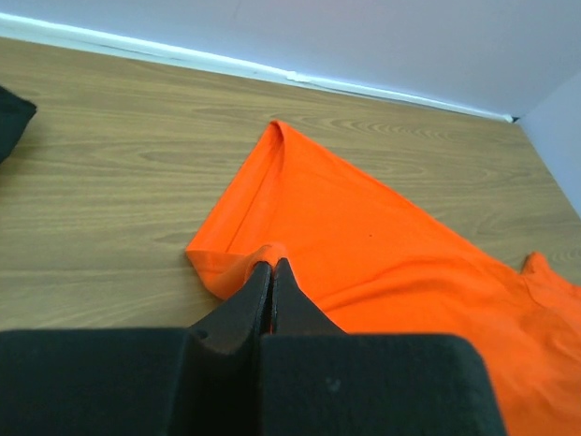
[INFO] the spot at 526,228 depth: 577 mm
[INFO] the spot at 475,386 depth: 30 mm
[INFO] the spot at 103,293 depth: 285 mm
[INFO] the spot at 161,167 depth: 364 mm
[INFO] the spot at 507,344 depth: 431 mm
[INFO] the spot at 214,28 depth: 455 mm
